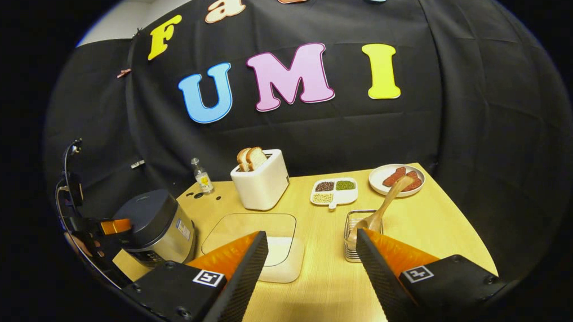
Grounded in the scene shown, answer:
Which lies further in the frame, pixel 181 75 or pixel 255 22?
pixel 181 75

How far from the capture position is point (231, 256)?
100mm

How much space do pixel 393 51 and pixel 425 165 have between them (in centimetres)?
73.4

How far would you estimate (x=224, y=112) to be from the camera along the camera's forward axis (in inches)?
32.86

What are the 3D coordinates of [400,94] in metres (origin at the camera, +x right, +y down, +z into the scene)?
(0.547, -0.369, 0.692)

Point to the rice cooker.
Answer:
[156, 225]

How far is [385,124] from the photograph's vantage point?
2.500ft

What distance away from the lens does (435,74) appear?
60.2 centimetres

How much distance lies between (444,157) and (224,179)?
1.27 m

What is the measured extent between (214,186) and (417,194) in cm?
89.9

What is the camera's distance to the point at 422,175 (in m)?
0.50

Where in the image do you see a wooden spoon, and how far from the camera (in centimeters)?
(384,205), 31.2 centimeters

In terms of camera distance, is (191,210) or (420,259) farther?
(191,210)

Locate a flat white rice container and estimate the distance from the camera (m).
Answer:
(280, 253), 0.402 m

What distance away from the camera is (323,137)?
32.75 inches

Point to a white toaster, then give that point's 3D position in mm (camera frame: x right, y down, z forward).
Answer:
(262, 178), at (-78, 64, 572)

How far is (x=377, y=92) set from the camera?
2.331 feet

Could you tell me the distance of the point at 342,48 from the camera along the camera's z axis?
654mm

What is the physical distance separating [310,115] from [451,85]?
31.29 inches

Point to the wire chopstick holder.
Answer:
[356,233]

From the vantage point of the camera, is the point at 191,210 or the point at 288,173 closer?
the point at 191,210

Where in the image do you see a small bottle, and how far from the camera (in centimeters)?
(202,176), 76.8 centimeters

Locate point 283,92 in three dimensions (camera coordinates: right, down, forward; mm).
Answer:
(-22, -352, 772)
